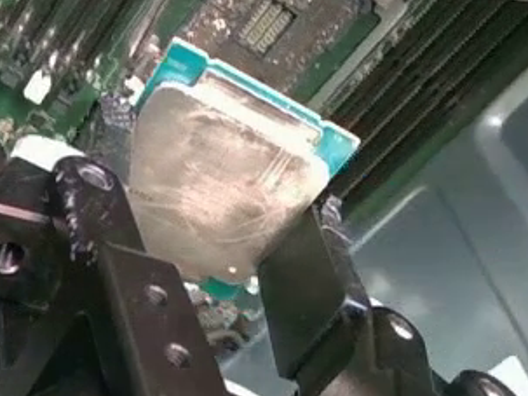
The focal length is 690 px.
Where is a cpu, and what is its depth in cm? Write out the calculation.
Pixel: (220, 185)
Endpoints: (133, 127), (292, 218)
Apparent size = √((292 − 133)² + (218 − 127)²) = 183 px
Real size ≈ 3.9 cm
Distance from the camera = focal length × real size ÷ apparent size = 690 × 3.9 ÷ 183 = 14.7 cm
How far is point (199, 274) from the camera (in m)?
0.159
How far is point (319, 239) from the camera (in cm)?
14.0
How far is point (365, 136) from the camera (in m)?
0.274
